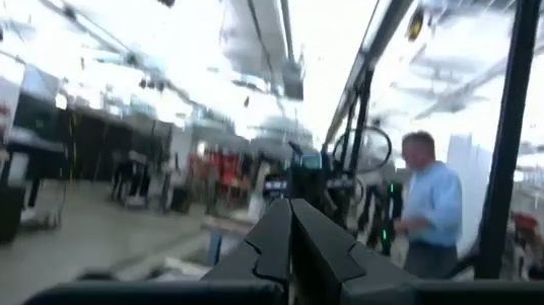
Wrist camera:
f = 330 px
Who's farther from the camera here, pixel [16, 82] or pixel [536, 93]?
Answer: pixel [16, 82]
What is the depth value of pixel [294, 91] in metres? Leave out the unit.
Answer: 5.23
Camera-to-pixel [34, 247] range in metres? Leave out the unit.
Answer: 3.42
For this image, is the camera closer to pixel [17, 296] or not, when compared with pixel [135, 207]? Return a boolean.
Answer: True
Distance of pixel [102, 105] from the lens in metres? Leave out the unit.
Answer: 5.32
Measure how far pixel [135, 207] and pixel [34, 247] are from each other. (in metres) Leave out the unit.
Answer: 2.11
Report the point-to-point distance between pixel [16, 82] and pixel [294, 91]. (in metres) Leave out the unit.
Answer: 3.79
